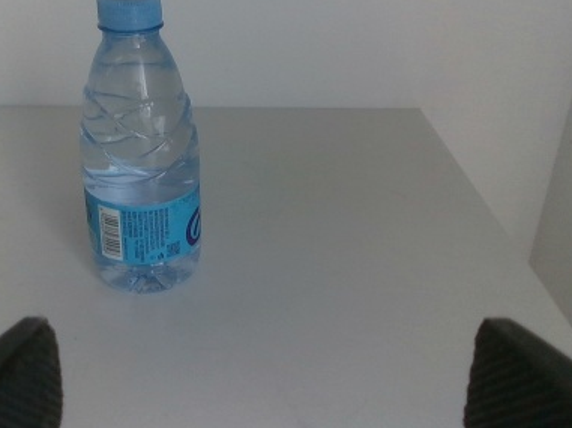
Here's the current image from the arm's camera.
* **fingertip-to-bottle distance:** 9.7 inches.
